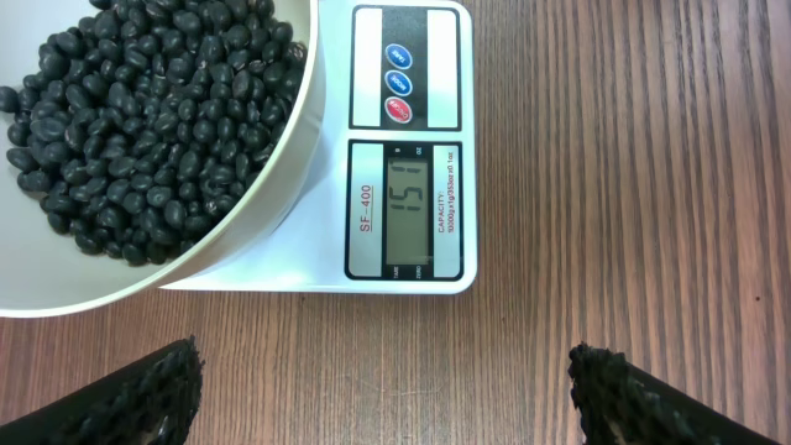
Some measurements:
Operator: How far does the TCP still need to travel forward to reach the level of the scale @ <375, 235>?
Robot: It's 98 millimetres.
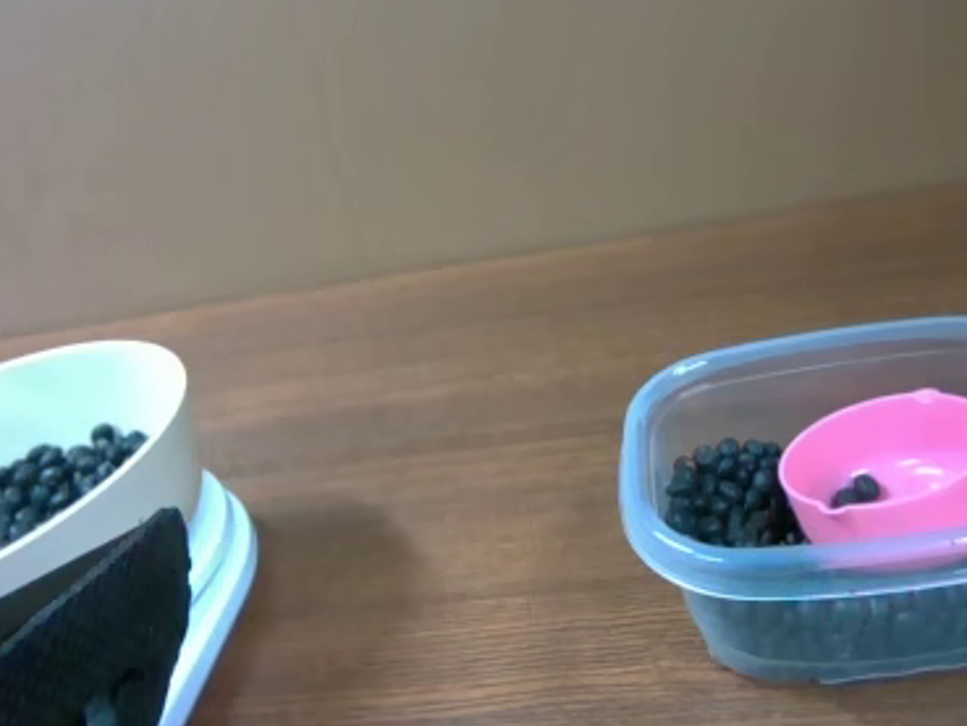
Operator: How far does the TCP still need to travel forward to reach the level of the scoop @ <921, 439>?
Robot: It's 185 millimetres.
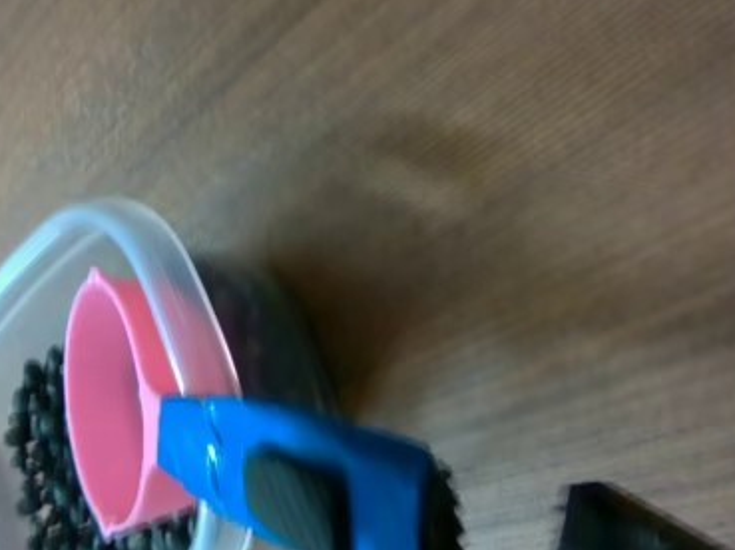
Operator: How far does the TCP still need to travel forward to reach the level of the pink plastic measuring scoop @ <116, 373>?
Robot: It's 110 millimetres.
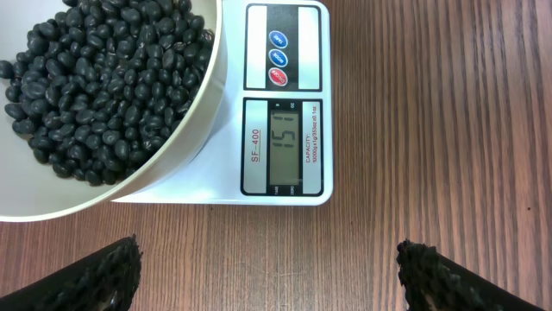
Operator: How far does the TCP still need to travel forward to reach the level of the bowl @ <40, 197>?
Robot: It's 49 millimetres.
